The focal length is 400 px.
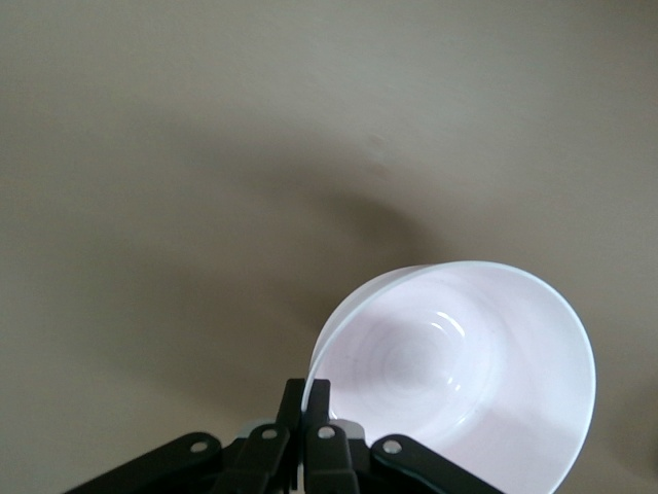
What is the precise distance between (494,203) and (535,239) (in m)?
0.046

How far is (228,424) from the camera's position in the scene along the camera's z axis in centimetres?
40.0

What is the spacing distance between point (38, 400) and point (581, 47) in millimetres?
579

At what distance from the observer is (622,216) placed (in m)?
0.305

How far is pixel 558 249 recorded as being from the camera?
317 millimetres

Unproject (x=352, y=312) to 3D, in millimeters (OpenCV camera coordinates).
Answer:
(8, 24, 155)

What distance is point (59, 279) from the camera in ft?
1.195

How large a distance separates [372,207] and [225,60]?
15.6 centimetres

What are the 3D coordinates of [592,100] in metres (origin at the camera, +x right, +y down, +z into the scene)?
(0.185, -0.107, 0.281)

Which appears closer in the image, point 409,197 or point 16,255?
point 409,197

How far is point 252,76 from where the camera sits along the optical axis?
11.62 inches

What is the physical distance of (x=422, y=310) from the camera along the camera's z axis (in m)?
0.207

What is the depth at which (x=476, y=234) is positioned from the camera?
0.319 m

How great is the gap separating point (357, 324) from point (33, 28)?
32.6 cm

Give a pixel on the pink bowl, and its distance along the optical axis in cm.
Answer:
[463, 360], 20.8 cm

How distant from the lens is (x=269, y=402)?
38.8cm

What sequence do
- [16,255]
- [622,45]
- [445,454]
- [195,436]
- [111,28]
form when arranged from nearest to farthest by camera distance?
[195,436] → [445,454] → [622,45] → [111,28] → [16,255]
